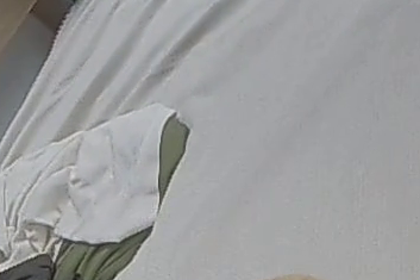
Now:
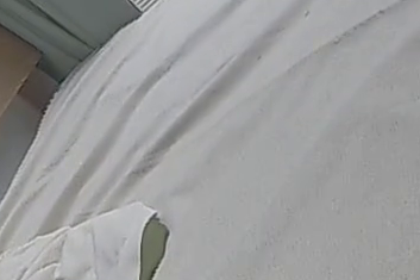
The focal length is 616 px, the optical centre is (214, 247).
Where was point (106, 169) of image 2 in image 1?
[123, 77]
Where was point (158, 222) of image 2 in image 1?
[178, 121]
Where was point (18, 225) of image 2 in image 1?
[32, 137]
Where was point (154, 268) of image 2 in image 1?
[173, 166]
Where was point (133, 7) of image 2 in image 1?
out of view
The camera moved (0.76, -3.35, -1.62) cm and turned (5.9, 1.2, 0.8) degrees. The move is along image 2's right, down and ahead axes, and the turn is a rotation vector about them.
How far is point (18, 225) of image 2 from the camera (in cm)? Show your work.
Same point in image 1: (32, 137)
Lens distortion: too large to triangulate
Depth by eye ≈ 98.6 cm
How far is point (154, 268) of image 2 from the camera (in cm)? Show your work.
Same point in image 1: (173, 166)
Lens distortion: small
With the camera's turn undone = (173, 166) rotated by (-5.9, -1.2, -0.8) degrees = (160, 230)
Parallax in y = 230 - 268 = -38 px
Pixels from centre = 230 - 247 = -17 px
Depth = (focal length * move down - pixels from centre * move ahead) / parallax = (616 * (-3.35) - (-17) * (-1.62)) / (-38) = (-2063.6 - 27.54) / (-38) = -2091.14 / (-38) = 55.0 cm
